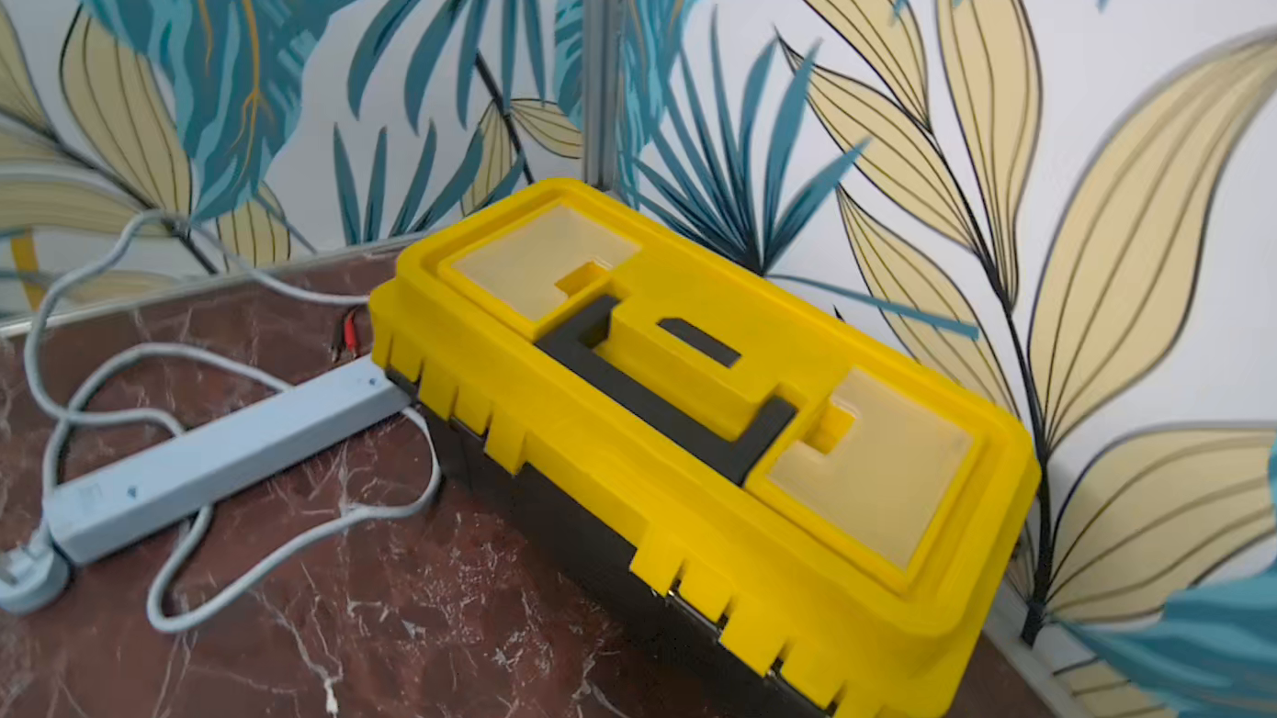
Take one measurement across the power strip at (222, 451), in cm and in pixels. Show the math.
Physical span ≈ 5.0 cm
Edge pixels: (210, 423), (240, 491)
Span in pixels = √((240 − 210)² + (491 − 423)²) = 74 px
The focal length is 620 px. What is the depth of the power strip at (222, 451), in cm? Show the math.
Depth = focal length × physical span ÷ span in pixels = 620 × 5.0 ÷ 74 = 41.9 cm
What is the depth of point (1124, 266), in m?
0.34
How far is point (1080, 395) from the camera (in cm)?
37.8
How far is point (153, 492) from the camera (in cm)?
40.7
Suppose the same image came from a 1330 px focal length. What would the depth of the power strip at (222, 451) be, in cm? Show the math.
Depth = focal length × physical span ÷ span in pixels = 1330 × 5.0 ÷ 74 = 89.9 cm
